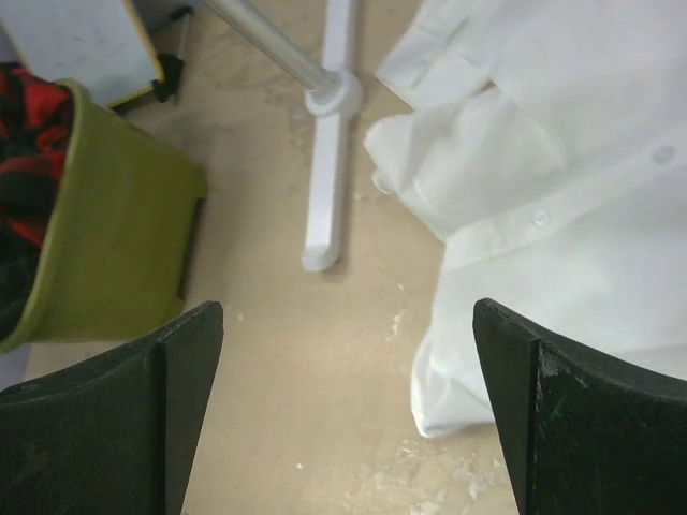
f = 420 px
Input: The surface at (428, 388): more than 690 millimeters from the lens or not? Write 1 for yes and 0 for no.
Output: 0
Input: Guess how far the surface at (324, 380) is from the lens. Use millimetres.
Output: 390 millimeters
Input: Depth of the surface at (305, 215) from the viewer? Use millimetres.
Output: 442 millimeters
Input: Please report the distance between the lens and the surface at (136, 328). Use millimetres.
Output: 472 millimeters
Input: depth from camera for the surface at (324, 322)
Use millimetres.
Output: 403 millimeters
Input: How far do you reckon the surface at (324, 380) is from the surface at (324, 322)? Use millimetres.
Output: 54 millimeters
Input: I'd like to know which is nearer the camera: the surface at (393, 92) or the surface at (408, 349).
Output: The surface at (408, 349)
